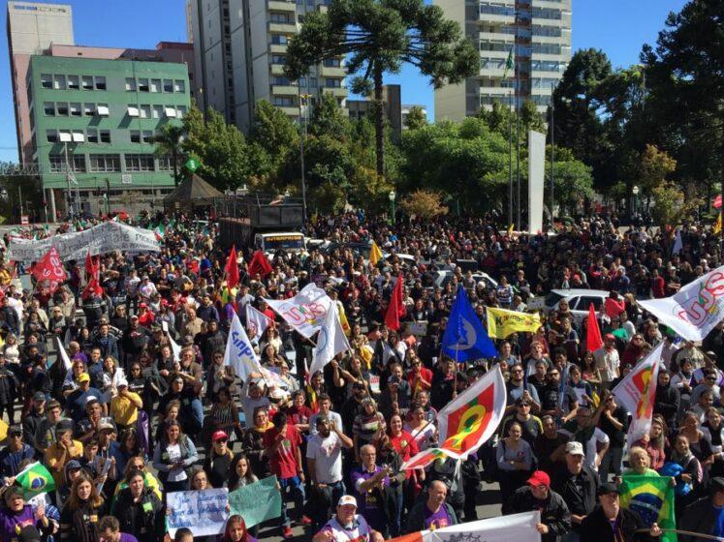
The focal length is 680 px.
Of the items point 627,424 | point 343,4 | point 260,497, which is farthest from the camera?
point 343,4

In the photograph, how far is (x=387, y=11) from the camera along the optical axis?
120 ft

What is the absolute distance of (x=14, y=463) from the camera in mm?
6804

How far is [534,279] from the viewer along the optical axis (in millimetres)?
19976

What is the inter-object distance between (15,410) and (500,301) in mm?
9669

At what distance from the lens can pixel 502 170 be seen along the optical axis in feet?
130

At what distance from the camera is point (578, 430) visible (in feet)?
23.3

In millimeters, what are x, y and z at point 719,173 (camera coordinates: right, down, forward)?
(20904, -5695, 40099)

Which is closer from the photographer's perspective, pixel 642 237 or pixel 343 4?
pixel 642 237

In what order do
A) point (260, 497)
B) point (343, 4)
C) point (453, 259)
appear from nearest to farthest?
point (260, 497), point (453, 259), point (343, 4)

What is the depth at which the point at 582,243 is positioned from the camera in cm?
2282

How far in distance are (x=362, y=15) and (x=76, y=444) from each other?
33.9 metres

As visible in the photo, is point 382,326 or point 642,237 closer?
point 382,326

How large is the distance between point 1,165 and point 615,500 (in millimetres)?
71103

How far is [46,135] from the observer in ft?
223

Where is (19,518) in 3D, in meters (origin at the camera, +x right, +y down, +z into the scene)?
(-2.92, 2.11, 5.74)

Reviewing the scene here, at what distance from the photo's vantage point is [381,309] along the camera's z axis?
14581 millimetres

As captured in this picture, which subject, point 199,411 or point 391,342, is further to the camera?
point 391,342

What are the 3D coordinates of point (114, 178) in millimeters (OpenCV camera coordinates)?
(-25985, -9732, 70886)

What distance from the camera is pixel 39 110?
67140 mm

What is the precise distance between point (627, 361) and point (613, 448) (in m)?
3.00

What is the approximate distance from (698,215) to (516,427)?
38.4 meters

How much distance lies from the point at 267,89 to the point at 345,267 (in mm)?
62850
